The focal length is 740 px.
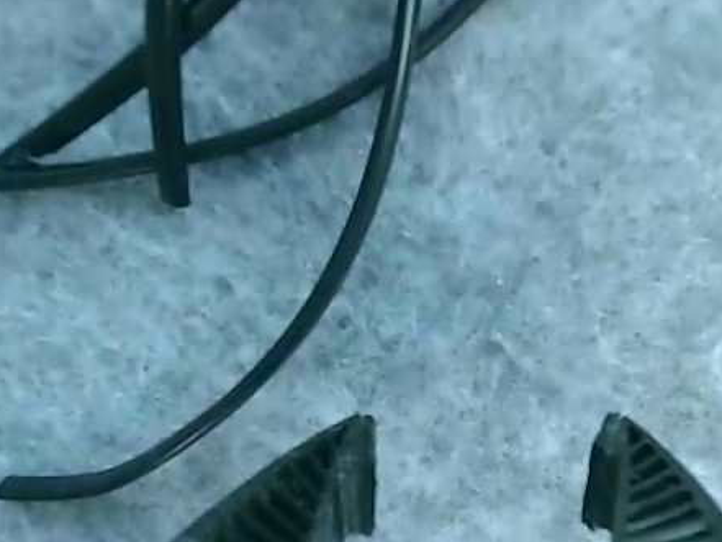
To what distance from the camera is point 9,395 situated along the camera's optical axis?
139 millimetres

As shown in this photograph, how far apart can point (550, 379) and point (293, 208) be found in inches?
2.22

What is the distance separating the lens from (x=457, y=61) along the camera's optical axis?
132 mm

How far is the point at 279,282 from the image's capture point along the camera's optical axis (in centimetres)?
13.5

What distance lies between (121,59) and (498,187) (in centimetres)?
6.9

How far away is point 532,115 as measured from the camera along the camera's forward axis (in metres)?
0.131

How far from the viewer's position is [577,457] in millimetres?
134

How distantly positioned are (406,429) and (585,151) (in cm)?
6.0

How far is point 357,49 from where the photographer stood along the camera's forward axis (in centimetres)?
13.3

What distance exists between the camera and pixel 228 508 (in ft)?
0.324

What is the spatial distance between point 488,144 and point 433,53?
0.062ft

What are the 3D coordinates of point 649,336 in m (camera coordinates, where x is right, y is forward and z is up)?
(0.053, 0.132, -0.012)

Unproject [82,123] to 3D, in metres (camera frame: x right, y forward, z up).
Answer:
(-0.048, 0.135, 0.025)

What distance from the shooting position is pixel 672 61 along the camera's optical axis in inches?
5.08

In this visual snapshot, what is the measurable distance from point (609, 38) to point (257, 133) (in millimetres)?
64

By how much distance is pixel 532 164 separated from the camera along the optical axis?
0.432ft

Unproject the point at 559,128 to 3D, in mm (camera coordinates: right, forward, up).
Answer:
(35, 131, 26)
